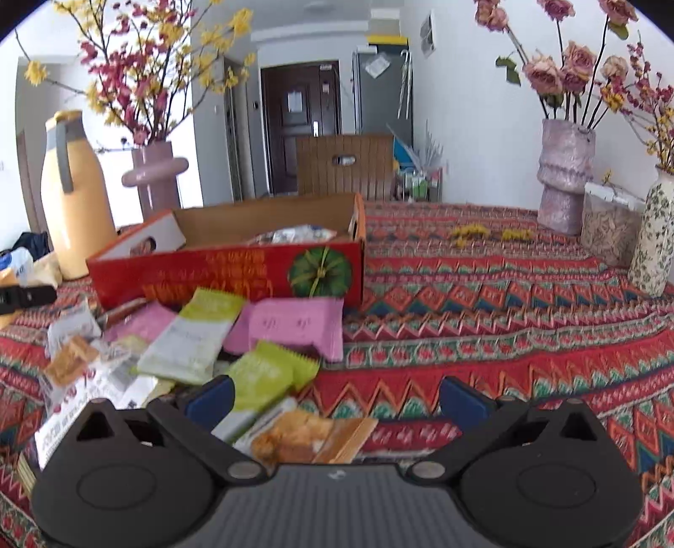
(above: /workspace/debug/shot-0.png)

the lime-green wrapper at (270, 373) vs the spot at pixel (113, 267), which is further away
The spot at pixel (113, 267).

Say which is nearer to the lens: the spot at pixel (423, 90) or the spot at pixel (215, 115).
The spot at pixel (423, 90).

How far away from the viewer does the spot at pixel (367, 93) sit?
8.4 feet.

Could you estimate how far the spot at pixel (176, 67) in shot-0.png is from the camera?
1.4 feet.

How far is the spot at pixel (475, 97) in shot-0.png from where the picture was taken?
3.8 feet.

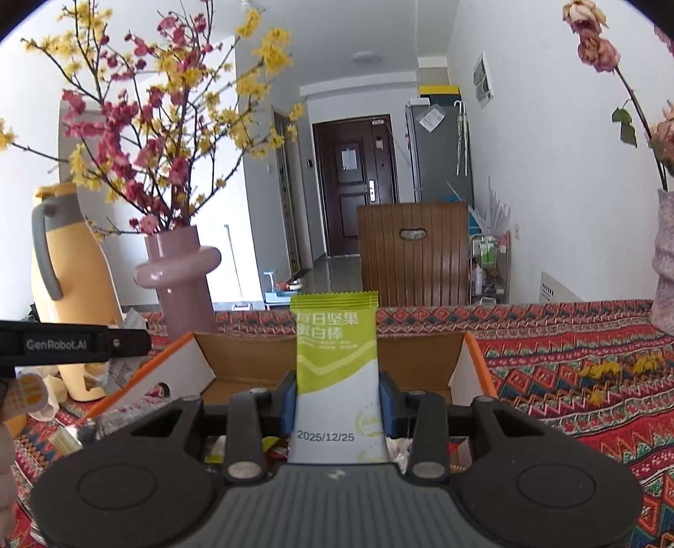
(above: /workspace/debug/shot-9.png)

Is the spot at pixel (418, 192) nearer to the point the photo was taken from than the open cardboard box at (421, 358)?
Nope.

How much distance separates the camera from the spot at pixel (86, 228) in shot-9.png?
1.1 feet.

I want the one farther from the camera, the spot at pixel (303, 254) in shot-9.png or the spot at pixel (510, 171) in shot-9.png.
The spot at pixel (303, 254) in shot-9.png.

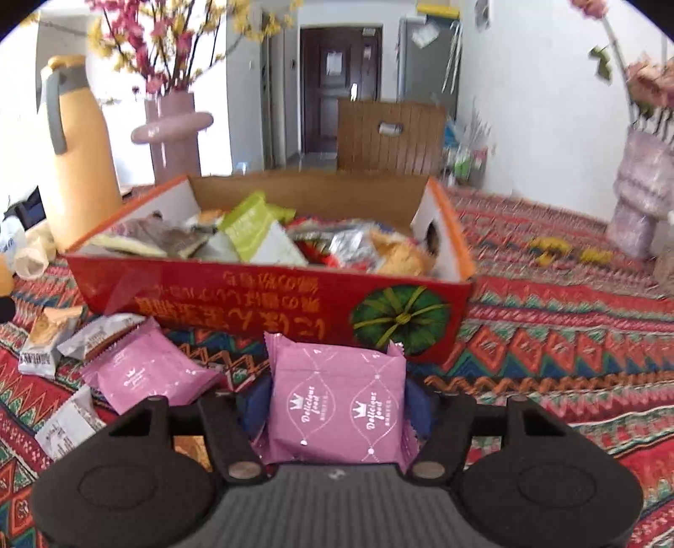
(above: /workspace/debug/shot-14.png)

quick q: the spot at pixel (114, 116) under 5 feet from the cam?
Nope.

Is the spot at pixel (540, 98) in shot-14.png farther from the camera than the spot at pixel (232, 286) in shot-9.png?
Nope.

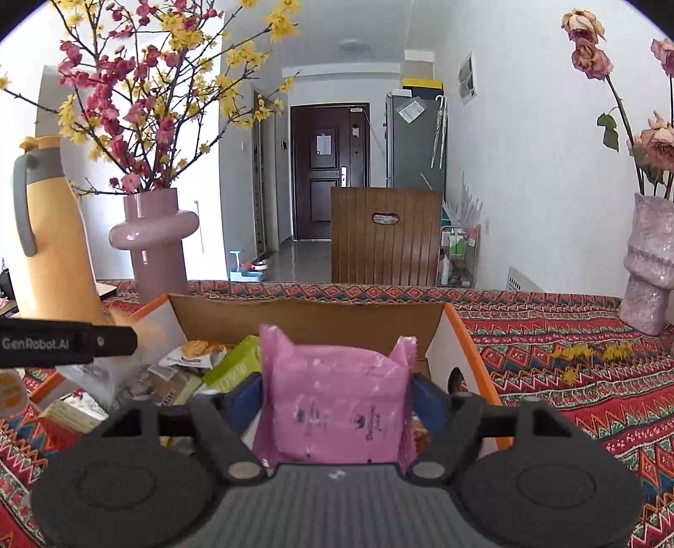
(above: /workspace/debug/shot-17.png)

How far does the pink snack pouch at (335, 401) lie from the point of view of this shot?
0.4 feet.

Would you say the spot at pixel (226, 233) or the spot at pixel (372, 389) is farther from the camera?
The spot at pixel (226, 233).

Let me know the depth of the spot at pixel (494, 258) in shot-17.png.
5.1 feet.

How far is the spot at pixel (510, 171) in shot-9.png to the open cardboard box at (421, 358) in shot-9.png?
5.8 feet.

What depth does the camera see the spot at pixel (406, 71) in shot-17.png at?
9.4 feet.

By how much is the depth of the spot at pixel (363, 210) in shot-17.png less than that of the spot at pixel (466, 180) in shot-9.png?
5.0 feet.

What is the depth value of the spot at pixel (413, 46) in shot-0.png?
7.0 feet.

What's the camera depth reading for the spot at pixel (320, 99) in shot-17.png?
12.5 feet.

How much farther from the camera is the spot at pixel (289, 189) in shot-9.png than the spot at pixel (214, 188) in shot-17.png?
3.7 feet.

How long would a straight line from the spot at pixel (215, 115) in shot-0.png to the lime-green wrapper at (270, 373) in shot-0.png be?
11.5 feet.

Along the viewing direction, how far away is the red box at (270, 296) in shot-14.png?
0.6 feet.

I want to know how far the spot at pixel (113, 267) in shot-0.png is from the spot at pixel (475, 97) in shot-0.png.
5.2 feet.

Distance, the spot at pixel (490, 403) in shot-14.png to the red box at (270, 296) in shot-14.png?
0.5 feet.

